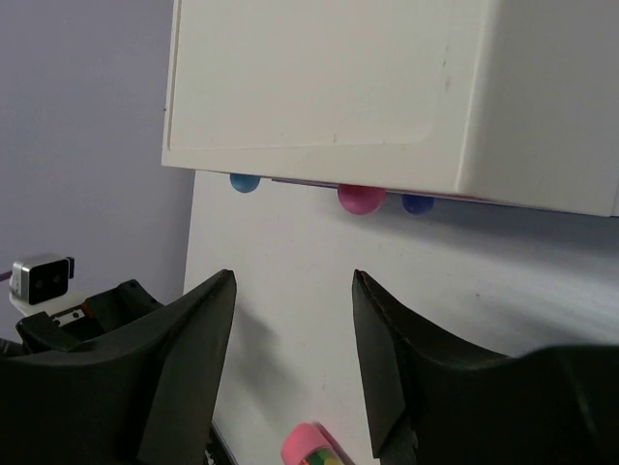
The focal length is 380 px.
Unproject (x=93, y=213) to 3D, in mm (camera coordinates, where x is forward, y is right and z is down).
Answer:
(665, -383, -44)

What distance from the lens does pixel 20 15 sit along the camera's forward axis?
1.812ft

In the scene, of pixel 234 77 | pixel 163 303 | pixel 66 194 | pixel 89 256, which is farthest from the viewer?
pixel 163 303

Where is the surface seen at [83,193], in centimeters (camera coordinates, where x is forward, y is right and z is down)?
(64.9, -39.1, -7.8)

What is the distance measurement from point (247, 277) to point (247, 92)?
1.252 ft

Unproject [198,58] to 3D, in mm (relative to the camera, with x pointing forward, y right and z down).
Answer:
(203, -60, -97)

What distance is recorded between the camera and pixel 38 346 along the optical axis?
321 millimetres

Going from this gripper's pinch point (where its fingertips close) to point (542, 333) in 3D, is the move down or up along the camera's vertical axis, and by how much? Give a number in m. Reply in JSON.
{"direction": "down", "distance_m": 0.036}

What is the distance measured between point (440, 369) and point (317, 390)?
0.342 meters

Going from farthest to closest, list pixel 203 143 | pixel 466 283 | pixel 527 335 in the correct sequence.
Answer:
pixel 466 283 → pixel 527 335 → pixel 203 143

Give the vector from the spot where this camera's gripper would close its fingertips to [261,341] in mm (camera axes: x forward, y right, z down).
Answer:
(320, -54, 111)

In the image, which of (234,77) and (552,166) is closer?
(552,166)

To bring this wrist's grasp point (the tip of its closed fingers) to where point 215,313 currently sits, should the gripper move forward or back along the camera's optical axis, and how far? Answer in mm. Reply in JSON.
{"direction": "back", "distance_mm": 32}

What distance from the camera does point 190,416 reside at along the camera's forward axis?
9.5 cm

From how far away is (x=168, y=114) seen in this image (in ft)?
0.795

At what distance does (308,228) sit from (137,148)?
0.448 metres

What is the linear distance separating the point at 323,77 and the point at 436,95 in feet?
0.135

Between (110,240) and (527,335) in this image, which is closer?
(527,335)

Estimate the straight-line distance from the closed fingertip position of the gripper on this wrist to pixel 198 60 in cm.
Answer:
13.6

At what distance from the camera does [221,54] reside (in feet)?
0.574

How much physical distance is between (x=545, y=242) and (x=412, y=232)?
0.093 m

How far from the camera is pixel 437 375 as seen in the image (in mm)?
53

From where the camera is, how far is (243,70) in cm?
15.3

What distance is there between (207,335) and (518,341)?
0.186 meters

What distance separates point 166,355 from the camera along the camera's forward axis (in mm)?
79

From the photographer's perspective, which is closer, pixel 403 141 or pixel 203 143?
pixel 403 141

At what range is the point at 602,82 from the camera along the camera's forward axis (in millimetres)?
91
